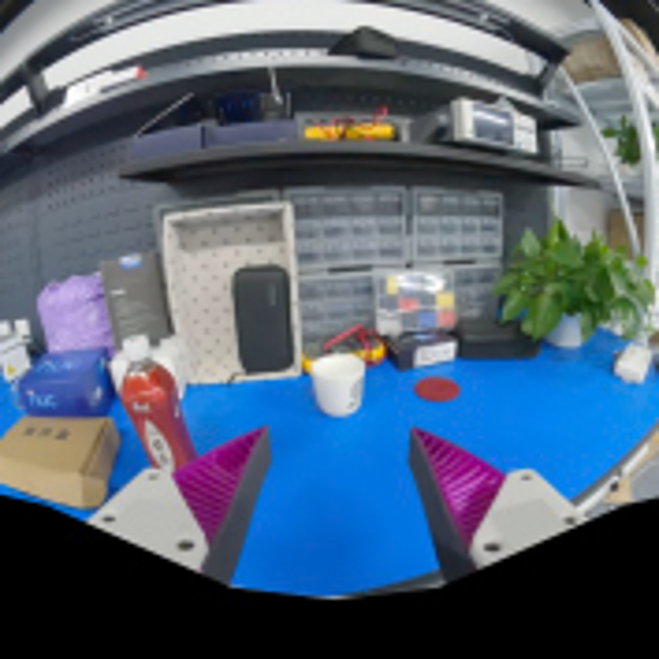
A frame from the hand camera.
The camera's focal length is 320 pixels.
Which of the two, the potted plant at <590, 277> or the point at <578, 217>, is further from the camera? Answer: the point at <578, 217>
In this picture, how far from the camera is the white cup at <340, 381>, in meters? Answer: 0.501 m
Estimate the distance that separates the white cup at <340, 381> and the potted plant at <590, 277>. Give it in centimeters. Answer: 60.8 cm
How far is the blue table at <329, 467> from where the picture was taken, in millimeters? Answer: 426 mm
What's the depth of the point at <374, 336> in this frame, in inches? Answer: 28.9 in
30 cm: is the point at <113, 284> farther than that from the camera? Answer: yes
